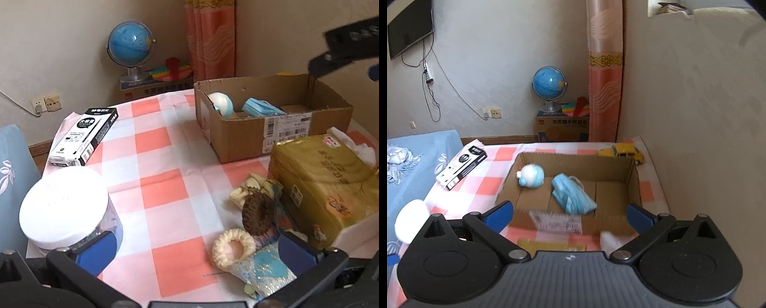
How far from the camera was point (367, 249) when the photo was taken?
0.683 ft

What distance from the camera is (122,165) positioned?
0.357m

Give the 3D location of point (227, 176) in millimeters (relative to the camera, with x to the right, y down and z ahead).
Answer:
(49, 28, 321)

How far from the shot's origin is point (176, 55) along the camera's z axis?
1.261 m

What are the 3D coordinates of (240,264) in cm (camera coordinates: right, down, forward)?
(4.5, 9.6, 19.8)

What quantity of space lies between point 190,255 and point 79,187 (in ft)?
0.425

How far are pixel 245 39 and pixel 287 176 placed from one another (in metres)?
0.726

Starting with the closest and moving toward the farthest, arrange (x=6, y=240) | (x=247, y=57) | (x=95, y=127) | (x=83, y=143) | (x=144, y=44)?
(x=83, y=143) → (x=95, y=127) → (x=6, y=240) → (x=247, y=57) → (x=144, y=44)

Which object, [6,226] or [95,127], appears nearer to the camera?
[95,127]

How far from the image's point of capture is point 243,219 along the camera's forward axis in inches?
9.26

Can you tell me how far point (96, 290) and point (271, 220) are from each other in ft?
0.719

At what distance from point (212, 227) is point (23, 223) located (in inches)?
7.78

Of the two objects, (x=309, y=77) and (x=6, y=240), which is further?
(x=6, y=240)

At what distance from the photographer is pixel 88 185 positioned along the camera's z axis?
23.0 centimetres

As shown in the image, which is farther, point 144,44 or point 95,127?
point 144,44

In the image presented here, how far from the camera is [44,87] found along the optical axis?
1147 mm

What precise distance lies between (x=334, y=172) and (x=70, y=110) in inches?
53.14

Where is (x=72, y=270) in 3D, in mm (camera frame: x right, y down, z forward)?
(-42, 40, 74)

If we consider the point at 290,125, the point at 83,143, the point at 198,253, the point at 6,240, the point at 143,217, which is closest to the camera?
the point at 198,253

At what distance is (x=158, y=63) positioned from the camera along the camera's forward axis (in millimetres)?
1261

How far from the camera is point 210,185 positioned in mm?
311

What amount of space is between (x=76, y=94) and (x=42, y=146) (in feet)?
1.309

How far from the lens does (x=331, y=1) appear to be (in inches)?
15.12
